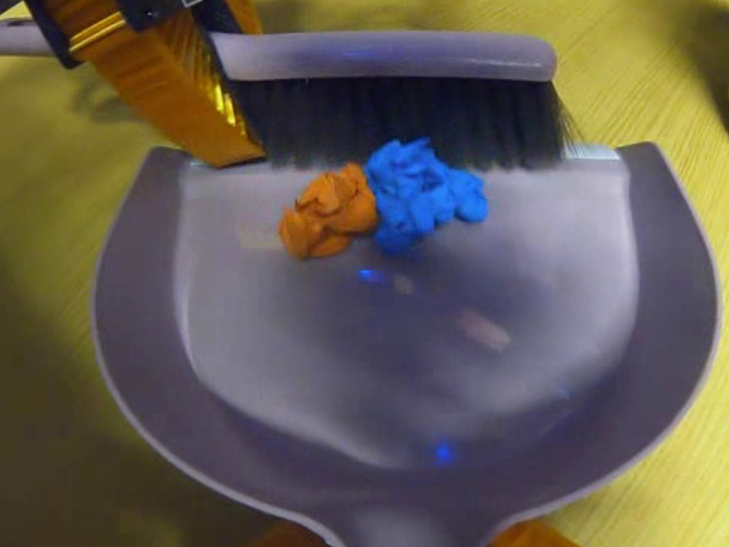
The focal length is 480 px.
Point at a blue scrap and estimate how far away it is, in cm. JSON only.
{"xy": [429, 195], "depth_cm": 16.4}
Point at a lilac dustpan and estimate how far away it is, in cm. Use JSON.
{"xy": [410, 396], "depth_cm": 15.0}
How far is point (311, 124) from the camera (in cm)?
17.1
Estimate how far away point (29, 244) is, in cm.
18.1
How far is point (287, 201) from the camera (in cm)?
17.6
